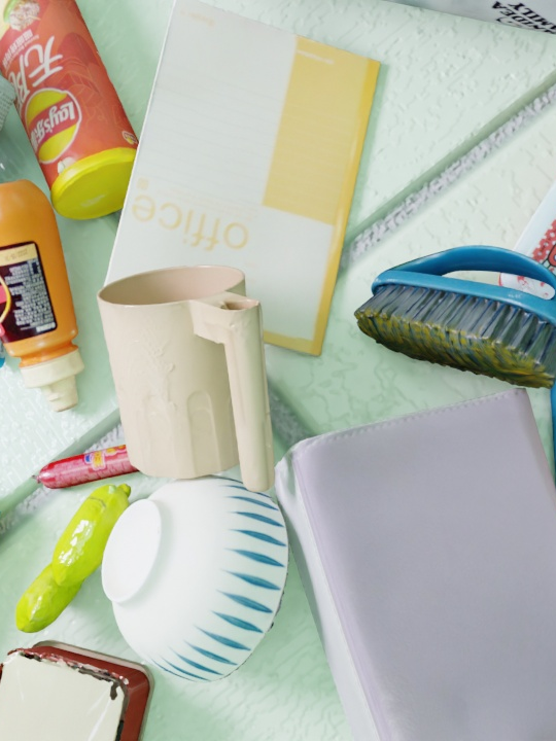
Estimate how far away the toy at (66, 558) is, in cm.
57.3
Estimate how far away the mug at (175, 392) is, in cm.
52.9
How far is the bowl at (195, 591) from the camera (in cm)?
53.2
